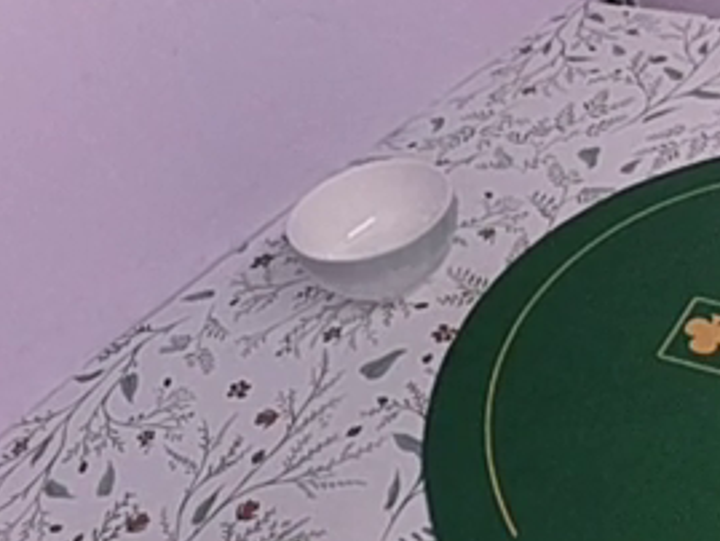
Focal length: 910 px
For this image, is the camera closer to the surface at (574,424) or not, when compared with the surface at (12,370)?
Yep

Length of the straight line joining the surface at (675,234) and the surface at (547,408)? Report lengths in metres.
Best guess: 0.174 m.

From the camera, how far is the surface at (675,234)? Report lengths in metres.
The camera is 0.596 m from the surface at (675,234).

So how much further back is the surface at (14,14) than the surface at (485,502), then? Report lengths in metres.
Close to 0.104 m.

